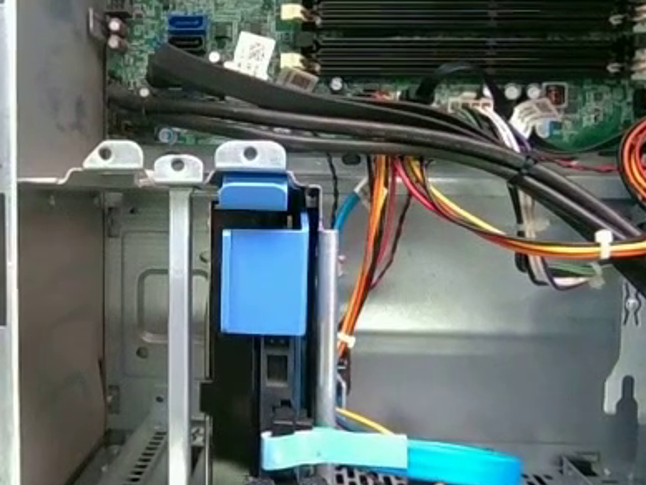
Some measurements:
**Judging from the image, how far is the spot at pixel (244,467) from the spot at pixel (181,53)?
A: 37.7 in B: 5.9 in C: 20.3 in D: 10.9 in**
B

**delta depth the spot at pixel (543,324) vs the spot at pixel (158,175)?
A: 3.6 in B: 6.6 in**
B

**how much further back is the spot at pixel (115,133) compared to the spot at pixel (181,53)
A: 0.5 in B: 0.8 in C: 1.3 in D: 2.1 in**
D

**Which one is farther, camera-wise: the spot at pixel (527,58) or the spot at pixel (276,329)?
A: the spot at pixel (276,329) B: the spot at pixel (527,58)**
B

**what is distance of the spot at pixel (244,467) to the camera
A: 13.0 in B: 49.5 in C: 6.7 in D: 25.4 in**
C

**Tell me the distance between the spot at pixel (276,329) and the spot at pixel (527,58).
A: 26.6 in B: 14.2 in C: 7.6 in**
C

